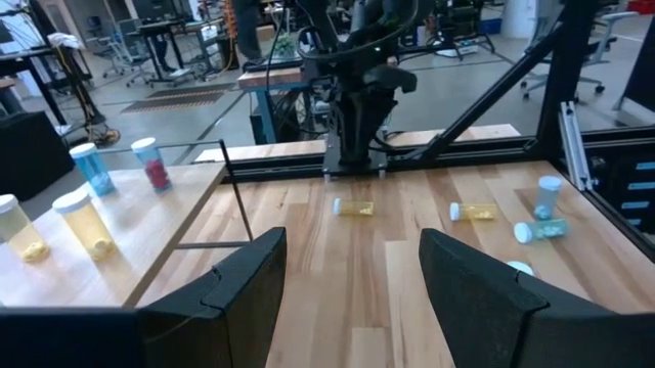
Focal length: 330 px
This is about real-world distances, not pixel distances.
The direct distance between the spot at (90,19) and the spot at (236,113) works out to 2.993 metres.
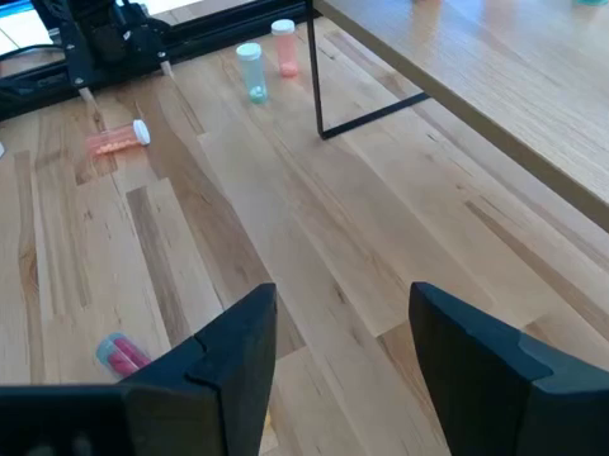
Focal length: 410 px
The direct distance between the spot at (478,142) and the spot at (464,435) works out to 0.379 metres.
